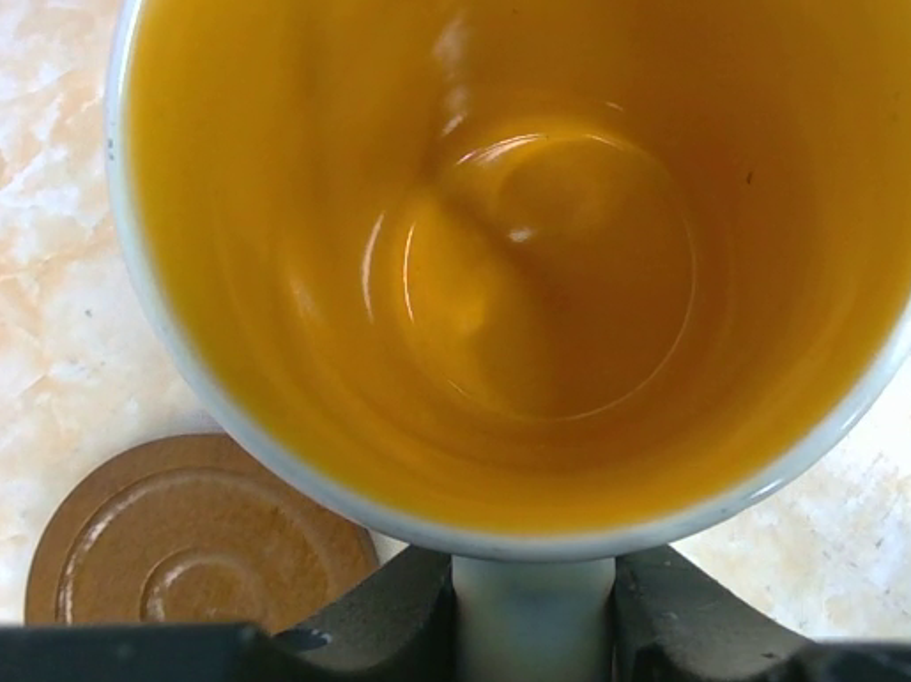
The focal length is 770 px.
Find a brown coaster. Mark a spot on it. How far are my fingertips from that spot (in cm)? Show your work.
Where the fingertips would meet: at (539, 495), depth ≈ 14.9 cm
Brown coaster: at (186, 541), depth ≈ 23.6 cm
Ahead = object depth − fingertip depth = 23.6 − 14.9 = 8.7 cm
Right of the fingertips ≈ -10.9 cm
Down from the fingertips ≈ 2.6 cm
Distance = √(ahead² + right² + down²) = √(8.7² + (-10.9)² + 2.6²) = 14.2 cm
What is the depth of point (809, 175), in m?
0.10
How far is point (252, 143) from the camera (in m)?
0.09
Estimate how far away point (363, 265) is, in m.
0.13
